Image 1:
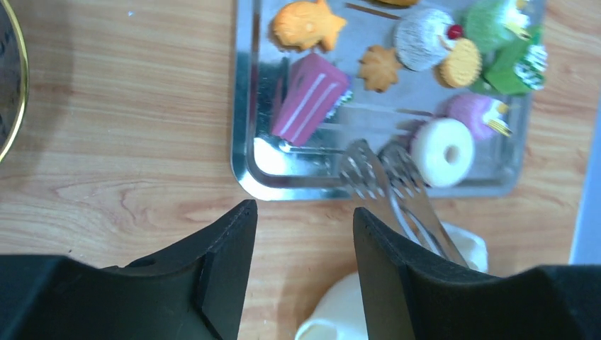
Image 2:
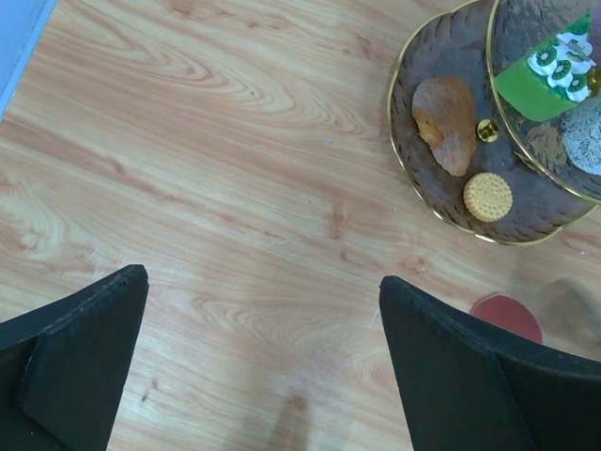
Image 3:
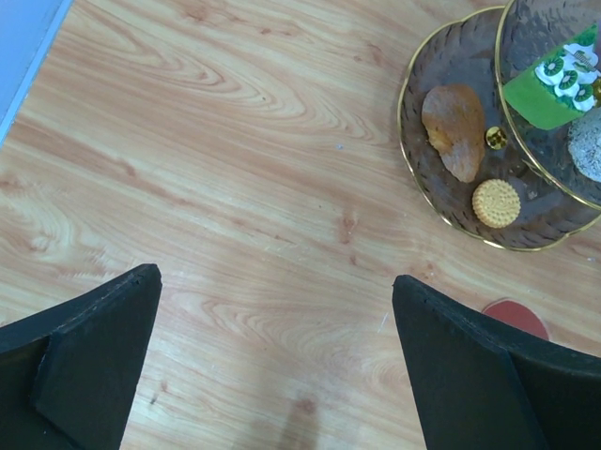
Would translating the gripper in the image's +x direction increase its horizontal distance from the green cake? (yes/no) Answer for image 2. No
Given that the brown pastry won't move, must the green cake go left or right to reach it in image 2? Left
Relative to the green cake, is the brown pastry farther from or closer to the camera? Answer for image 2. Farther
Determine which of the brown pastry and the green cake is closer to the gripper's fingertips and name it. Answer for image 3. The green cake
